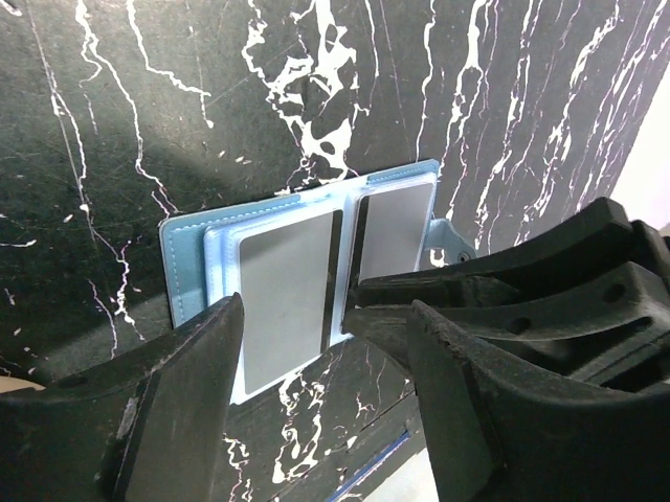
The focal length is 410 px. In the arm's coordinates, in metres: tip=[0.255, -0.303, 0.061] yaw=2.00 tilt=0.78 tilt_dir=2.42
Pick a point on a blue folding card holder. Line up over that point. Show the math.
Blue folding card holder: at (289, 251)
Spot straight below the gripper: (269, 266)
Gap right in the image: about 0.010 m
Gap up in the image: about 0.003 m
Image right, in the arm's axes = (cos(yaw), sin(yaw)) = (cos(2.00), sin(2.00)) = (-0.416, 0.909)
Image up, in the arm's axes = (-sin(yaw), cos(yaw)) = (-0.909, -0.416)
Move = gap right * image right + gap up * image up = 0.010 * (-0.416, 0.909) + 0.003 * (-0.909, -0.416) = (-0.007, 0.008) m
Target = tip + move = (0.255, -0.303) + (-0.007, 0.008) = (0.248, -0.295) m
Distance to move = sqrt((-0.007)^2 + 0.008^2) = 0.011 m
Already lined up (within 0.02 m)? 0.011 < 0.02, so yes
